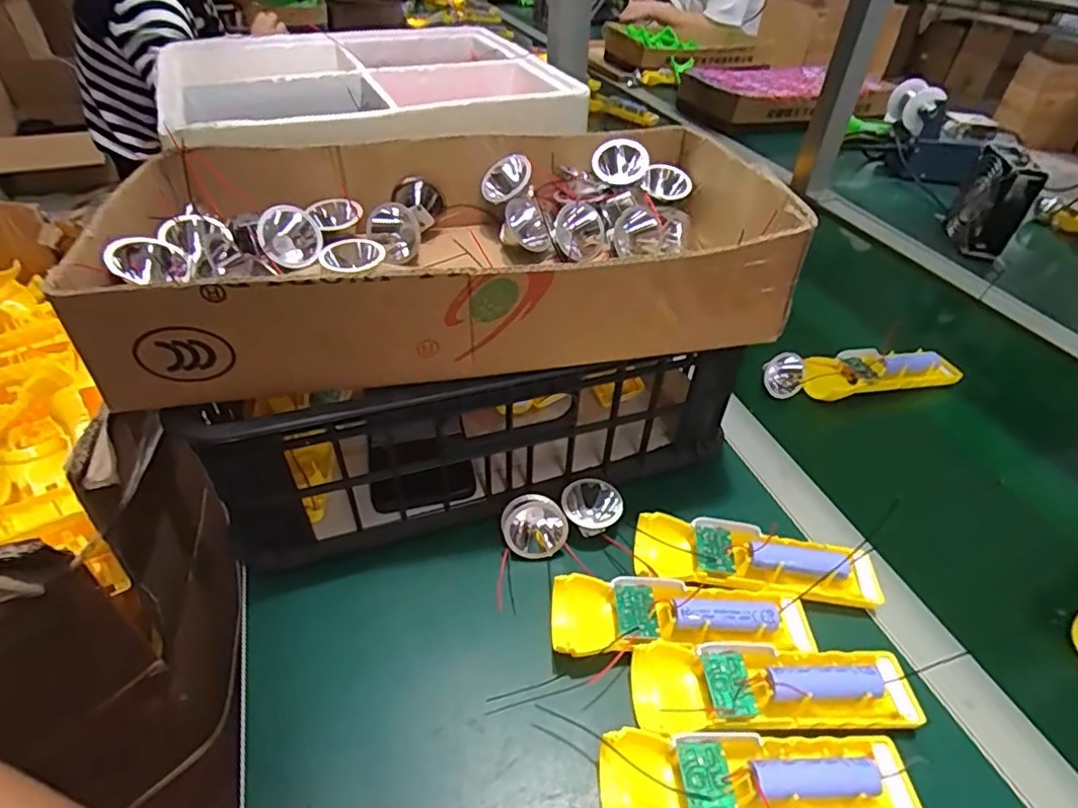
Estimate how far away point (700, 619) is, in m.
0.374
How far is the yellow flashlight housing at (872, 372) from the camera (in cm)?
60.4
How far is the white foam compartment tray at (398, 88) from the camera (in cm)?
64.1
